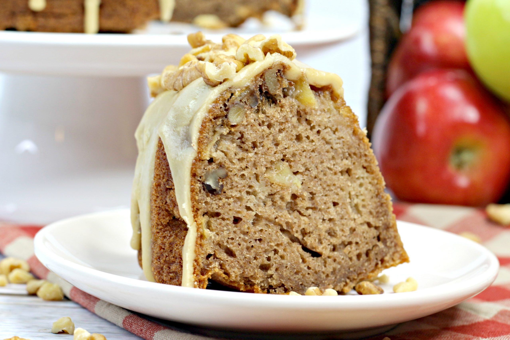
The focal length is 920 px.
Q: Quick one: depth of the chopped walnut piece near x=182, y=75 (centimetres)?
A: Approx. 38.0 cm.
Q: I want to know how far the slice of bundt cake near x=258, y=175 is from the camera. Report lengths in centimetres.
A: Approx. 37.2 cm.
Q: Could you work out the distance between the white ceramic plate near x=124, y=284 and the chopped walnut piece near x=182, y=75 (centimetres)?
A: Approx. 9.6 cm.
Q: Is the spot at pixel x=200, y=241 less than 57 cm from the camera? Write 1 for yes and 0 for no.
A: 1
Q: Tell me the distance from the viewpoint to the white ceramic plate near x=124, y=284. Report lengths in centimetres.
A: Approx. 32.9 cm.
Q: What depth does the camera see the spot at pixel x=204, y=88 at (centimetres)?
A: Approx. 36.5 cm.
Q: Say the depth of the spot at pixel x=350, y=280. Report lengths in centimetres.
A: Approx. 40.2 cm.
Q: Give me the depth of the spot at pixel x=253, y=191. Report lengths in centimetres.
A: Approx. 37.2 cm.
